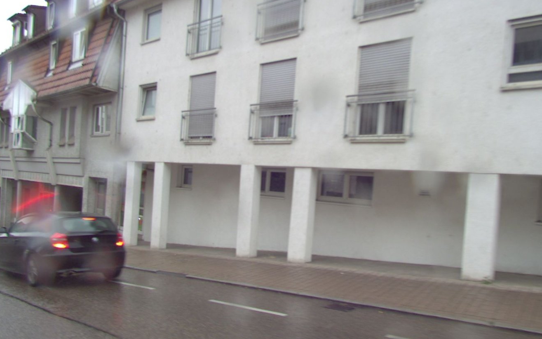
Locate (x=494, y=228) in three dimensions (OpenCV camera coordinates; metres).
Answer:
(4.20, 1.08, 7.61)

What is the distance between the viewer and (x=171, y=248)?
1524 cm

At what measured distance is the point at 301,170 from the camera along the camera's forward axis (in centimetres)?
1253

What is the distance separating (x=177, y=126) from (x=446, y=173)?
885 cm

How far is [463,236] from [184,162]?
8.68 metres

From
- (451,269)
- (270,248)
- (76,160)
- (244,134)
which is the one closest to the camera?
(451,269)

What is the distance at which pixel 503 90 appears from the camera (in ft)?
25.2

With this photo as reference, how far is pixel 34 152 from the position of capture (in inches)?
859

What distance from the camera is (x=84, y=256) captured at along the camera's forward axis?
7.04 m

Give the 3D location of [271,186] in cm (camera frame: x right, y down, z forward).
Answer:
(3, 57, 1379)

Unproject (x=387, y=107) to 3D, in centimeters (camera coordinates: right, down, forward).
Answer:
(259, -133, 921)

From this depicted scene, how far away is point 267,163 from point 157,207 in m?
5.28

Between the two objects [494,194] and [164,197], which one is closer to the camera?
[494,194]

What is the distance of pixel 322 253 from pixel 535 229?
211 inches

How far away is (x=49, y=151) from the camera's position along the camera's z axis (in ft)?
66.3

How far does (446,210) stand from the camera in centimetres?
969

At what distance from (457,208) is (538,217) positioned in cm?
162

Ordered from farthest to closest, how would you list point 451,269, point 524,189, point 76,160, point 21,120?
point 21,120, point 76,160, point 451,269, point 524,189

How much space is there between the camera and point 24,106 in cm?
2119

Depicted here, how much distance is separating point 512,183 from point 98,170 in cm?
1525

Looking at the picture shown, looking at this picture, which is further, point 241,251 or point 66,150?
point 66,150

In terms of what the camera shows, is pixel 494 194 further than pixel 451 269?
No

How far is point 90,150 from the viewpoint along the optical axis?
1809 cm
